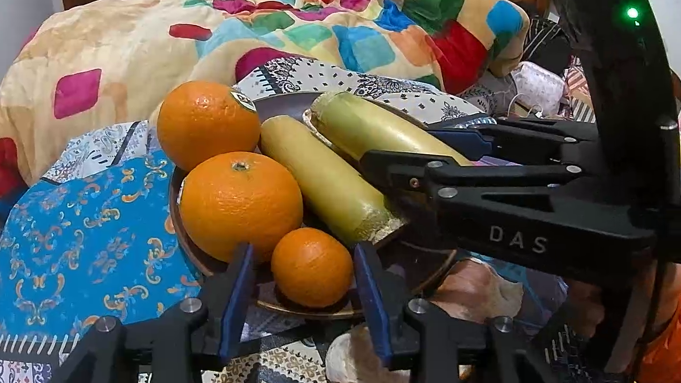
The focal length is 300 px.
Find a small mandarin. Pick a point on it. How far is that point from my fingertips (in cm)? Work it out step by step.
Where the fingertips would meet: pixel (306, 251), depth ≈ 13.1 cm
Small mandarin: pixel (311, 267), depth ≈ 11.3 cm
Ahead = object depth − fingertip depth = 11.3 − 13.1 = -1.8 cm
Right of the fingertips ≈ 0.2 cm
Down from the fingertips ≈ 0.2 cm
Distance = √(ahead² + right² + down²) = √((-1.8)² + 0.2² + 0.2²) = 1.8 cm
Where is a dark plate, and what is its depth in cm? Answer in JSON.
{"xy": [418, 266], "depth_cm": 14.1}
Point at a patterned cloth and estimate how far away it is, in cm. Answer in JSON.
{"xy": [81, 230], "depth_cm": 16.0}
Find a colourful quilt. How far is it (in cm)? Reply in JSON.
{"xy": [353, 25], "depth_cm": 55.6}
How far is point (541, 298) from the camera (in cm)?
13.7
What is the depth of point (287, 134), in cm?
18.4
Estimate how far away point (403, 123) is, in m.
0.159
